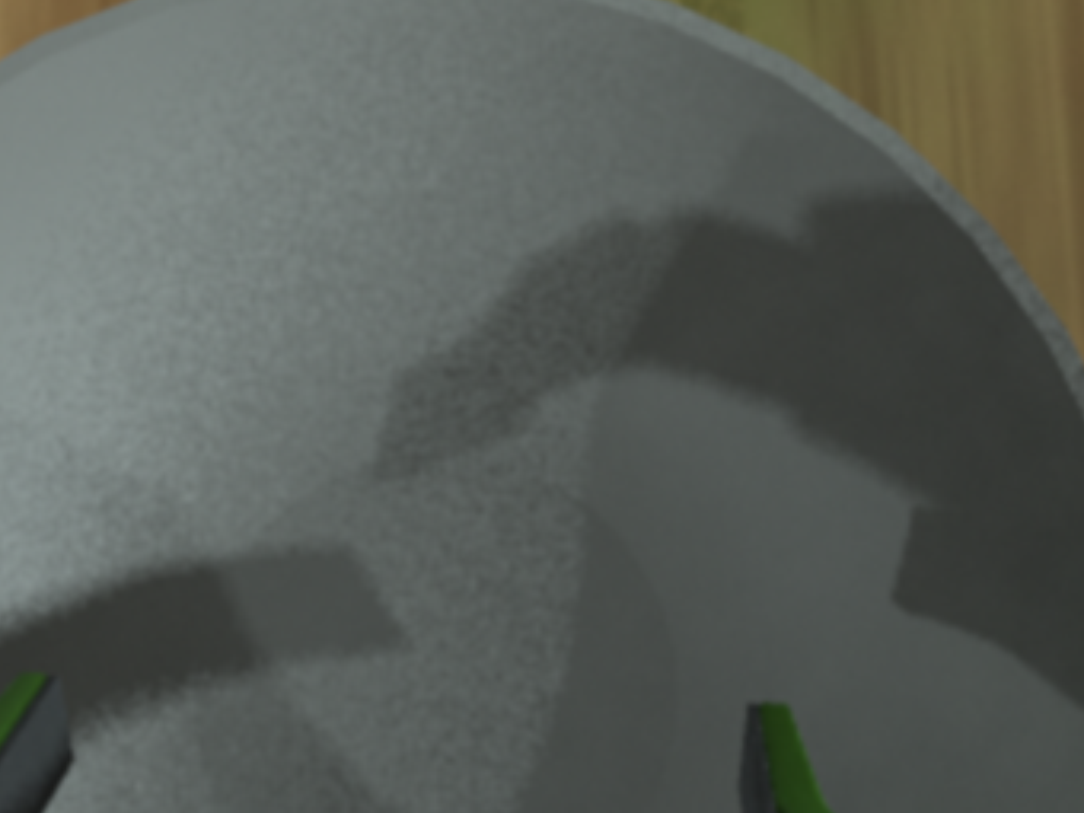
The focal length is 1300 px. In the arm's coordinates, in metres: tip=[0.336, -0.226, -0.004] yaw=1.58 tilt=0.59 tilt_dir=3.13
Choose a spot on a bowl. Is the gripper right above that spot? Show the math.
Bowl: at (384, 639)
Spot straight below the gripper: (438, 717)
Gap right in the picture ≈ -0.010 m
Gap up in the picture ≈ 0.012 m
Picture right, in the arm's axes = (cos(yaw), sin(yaw)) = (cos(1.58), sin(1.58)) = (-0.009, 1.000)
Picture up, in the arm's axes = (-sin(yaw), cos(yaw)) = (-1.000, -0.009)
Move = gap right × picture right + gap up × picture up = -0.010 × (-0.009, 1.000) + 0.012 × (-1.000, -0.009) = (-0.012, -0.010) m
New position = tip + move = (0.336, -0.226) + (-0.012, -0.010) = (0.324, -0.236) m
Distance to move = √((-0.012)² + (-0.010)²) = 0.016 m
Lined up (within 0.02 m)? 0.016 < 0.02, so yes
